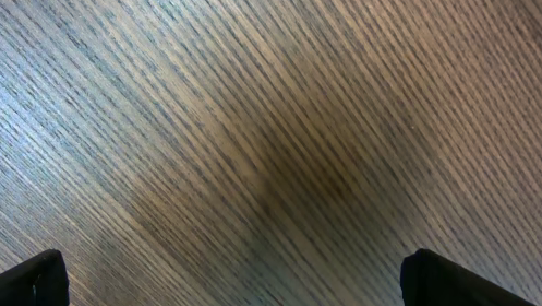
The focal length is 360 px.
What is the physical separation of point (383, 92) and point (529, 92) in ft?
0.149

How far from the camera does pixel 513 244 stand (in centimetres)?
12.8

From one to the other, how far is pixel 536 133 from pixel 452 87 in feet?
0.104

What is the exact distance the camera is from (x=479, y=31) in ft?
0.360

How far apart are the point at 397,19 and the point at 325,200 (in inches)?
2.37

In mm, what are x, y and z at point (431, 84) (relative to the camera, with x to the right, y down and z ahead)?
(49, -21, 113)

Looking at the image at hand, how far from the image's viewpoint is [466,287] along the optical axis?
77mm

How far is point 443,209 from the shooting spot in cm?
12.3

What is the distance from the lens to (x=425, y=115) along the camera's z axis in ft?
0.377

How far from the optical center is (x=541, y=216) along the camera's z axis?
12.6 cm

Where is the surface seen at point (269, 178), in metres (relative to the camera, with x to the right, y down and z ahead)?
(-0.001, 0.008, 0.117)

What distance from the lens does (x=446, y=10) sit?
0.108m

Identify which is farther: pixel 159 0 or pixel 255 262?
pixel 255 262

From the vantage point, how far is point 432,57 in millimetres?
111

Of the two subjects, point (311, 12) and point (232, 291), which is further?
point (232, 291)

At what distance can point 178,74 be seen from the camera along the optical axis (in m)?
0.108

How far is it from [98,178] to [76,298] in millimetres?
48

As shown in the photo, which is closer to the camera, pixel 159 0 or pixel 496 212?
pixel 159 0

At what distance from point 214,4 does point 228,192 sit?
0.059 meters

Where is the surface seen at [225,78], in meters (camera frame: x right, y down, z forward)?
(-0.014, -0.023, 0.109)
